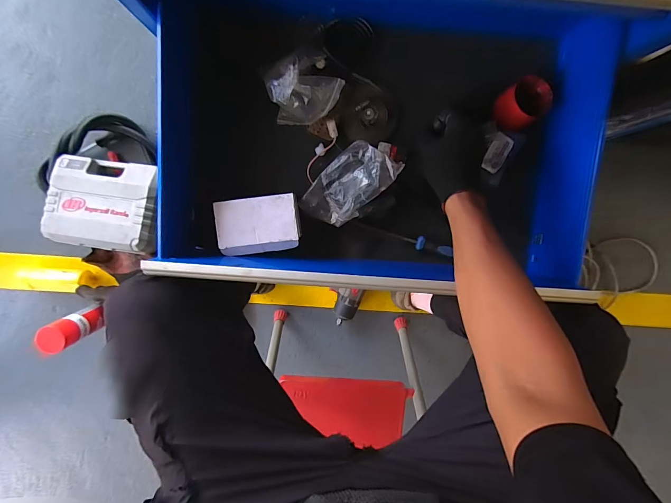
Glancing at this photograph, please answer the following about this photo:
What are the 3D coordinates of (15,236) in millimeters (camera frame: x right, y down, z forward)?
(-918, -43, 954)

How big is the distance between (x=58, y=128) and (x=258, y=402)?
38.18 inches

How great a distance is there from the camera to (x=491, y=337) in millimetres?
348

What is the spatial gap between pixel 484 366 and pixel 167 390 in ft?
1.181

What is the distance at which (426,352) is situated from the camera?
3.291 ft

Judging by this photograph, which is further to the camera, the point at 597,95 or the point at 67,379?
the point at 67,379

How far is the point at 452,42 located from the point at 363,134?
21.2 cm

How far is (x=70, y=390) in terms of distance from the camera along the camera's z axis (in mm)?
1025

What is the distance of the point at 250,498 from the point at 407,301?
57.0 cm

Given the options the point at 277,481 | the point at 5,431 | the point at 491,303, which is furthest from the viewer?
the point at 5,431

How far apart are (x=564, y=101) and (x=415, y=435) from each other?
557 millimetres

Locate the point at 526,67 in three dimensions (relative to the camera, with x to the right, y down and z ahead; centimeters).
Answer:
(30.3, -29.2, 52.9)

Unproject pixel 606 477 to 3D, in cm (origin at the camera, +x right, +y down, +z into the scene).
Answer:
(17.1, 14.3, 21.0)

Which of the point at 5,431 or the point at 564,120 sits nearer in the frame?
the point at 564,120

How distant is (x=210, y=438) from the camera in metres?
0.408

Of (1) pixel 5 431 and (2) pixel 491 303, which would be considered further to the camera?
(1) pixel 5 431

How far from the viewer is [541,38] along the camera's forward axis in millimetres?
507

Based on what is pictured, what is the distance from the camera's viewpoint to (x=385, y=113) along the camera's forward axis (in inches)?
21.04

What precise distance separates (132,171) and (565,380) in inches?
36.61

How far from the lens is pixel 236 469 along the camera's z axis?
412 mm

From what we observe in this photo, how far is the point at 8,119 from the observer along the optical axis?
922 mm

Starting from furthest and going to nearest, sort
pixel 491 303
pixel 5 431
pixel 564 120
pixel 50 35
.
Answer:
pixel 5 431, pixel 50 35, pixel 564 120, pixel 491 303

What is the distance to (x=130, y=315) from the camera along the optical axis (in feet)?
1.362
